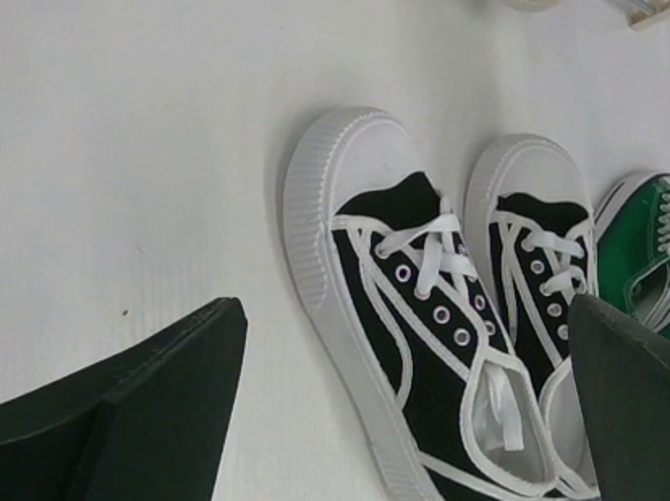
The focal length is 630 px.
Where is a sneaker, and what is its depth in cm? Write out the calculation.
Position in the image: (397, 303)
Endpoints: (331, 353), (481, 285)
Size in the image = √((481 - 331)² + (353 - 285)²) = 165 px
True size ≈ 9.0 cm
Distance from the camera = focal length · true size / size in the image = 630 · 9.0 / 165 = 34.4 cm
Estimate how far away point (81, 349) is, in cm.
27.3
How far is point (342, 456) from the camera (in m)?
0.35
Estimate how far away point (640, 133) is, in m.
0.64
